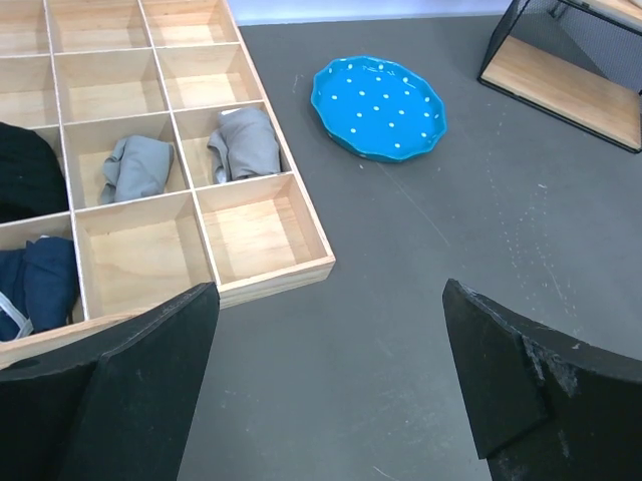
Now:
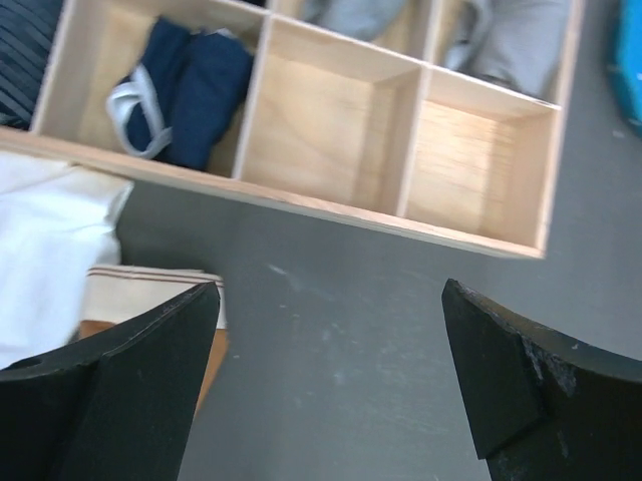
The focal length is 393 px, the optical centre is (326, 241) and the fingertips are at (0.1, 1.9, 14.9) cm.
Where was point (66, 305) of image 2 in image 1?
out of view
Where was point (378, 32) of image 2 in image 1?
[160, 188]
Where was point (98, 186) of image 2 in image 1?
out of view
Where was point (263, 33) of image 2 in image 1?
[72, 225]
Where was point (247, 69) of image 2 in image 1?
[71, 250]
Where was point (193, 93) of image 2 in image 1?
[34, 281]
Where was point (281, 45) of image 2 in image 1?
[94, 227]
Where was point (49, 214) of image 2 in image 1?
out of view
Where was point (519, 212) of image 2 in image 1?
[313, 243]
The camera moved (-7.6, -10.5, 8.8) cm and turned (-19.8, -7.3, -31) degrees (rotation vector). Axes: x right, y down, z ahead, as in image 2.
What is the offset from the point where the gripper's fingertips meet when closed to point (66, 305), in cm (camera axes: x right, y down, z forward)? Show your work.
Match in image 1: out of view, so can't triangulate
Depth: about 24.6 cm
Right of the camera: about -16.5 cm
Down from the camera: about 4.1 cm
From the fingertips = (right, down, depth) - fingertips = (-16.5, 4.1, 24.6) - (0.1, 1.9, 14.9) = (-16.6, 2.2, 9.7) cm
Is that point where the fingertips would close? no
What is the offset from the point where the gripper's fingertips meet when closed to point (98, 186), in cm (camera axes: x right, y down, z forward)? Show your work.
Match in image 1: out of view, so can't triangulate
Depth: about 24.4 cm
Right of the camera = (x - centre x) * depth / focal length = (98 - 326) * 24.4 / 393 = -14.2 cm
Down from the camera = (y - centre y) * depth / focal length = (186 - 241) * 24.4 / 393 = -3.4 cm
From the fingertips = (right, down, depth) - fingertips = (-14.2, -3.4, 24.4) - (0.1, 1.9, 14.9) = (-14.3, -5.3, 9.5) cm
Is that point where the fingertips would close? no
